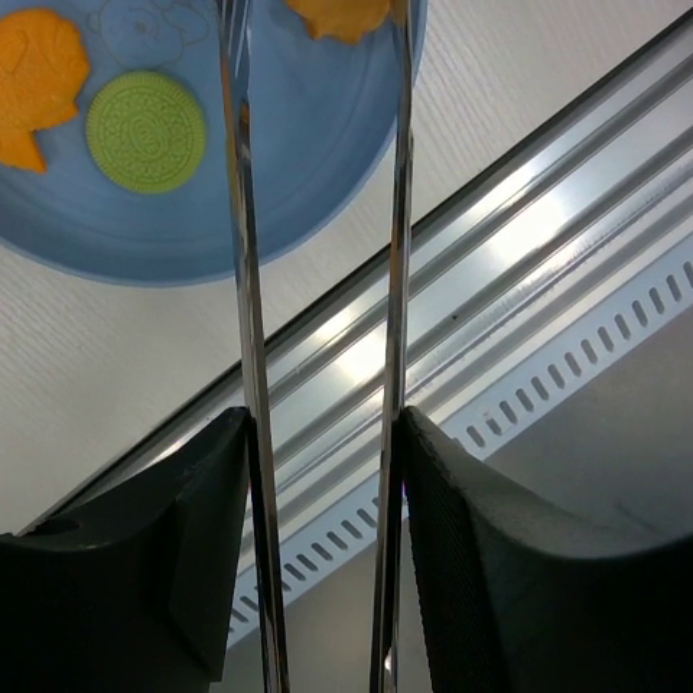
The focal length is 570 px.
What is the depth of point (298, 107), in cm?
22.7
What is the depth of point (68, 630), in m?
0.05
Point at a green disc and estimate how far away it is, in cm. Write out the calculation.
Pixel: (145, 123)
Edge pixels: (146, 71), (146, 192)
Size in the image = 192 - 71 = 121 px
True size: about 4.4 cm
Distance from the camera = focal length * true size / size in the image = 570 * 4.4 / 121 = 20.7 cm
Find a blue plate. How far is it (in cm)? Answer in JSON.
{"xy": [325, 94], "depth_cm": 22.7}
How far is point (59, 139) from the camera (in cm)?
21.6
